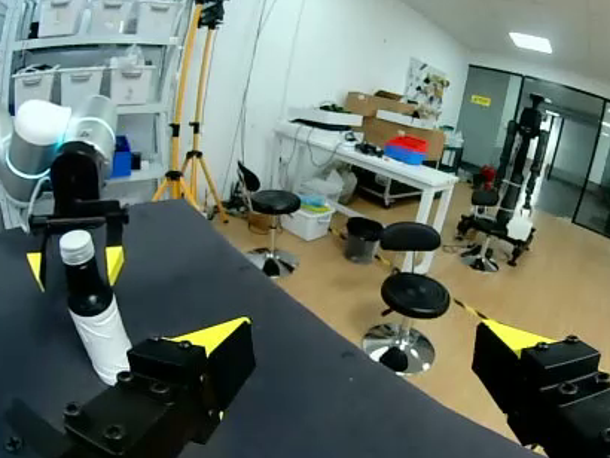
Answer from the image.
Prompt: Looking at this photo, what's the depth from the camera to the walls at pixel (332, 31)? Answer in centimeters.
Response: ~276.4 cm

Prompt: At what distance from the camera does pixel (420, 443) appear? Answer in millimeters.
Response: ~296 mm

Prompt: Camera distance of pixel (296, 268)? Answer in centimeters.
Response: ~214.1 cm

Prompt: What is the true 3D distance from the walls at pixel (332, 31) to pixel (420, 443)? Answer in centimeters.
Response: ~336.0 cm

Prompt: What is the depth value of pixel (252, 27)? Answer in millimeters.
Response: ~2268 mm

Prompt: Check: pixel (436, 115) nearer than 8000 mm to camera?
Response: yep

